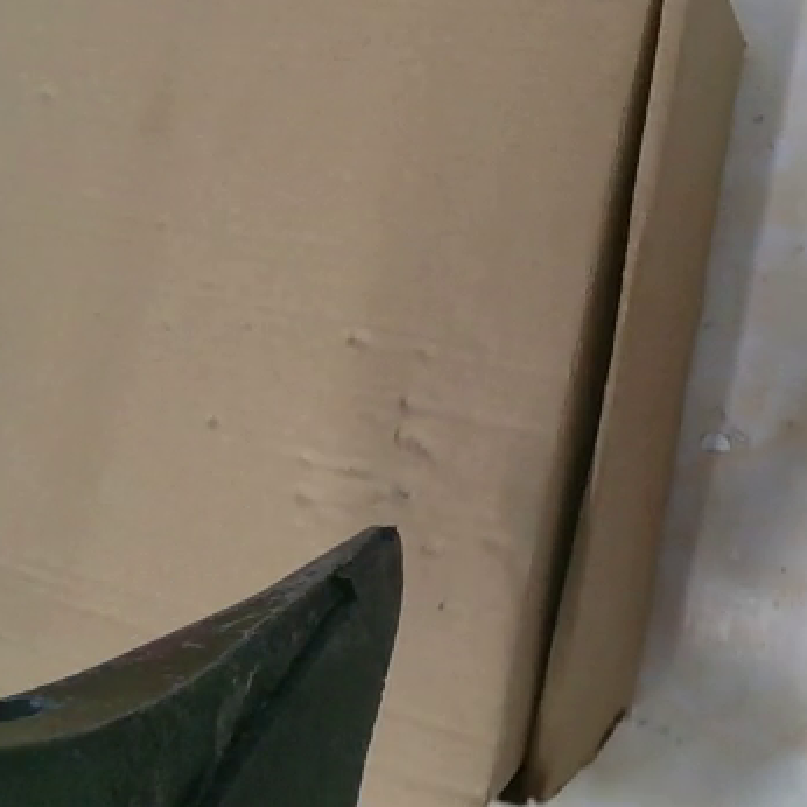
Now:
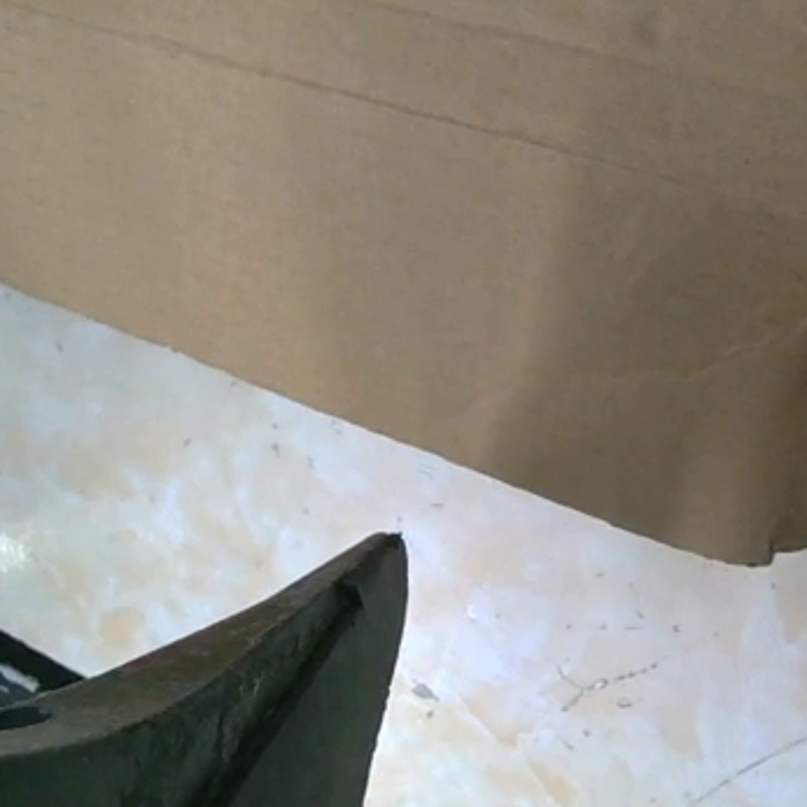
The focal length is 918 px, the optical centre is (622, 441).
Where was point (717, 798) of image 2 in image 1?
out of view
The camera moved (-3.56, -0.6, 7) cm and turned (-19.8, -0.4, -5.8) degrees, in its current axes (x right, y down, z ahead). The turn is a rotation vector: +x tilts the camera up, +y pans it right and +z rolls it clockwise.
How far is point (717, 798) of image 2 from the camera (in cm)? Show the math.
Match in image 1: out of view, so can't triangulate
Depth ≈ 23.2 cm
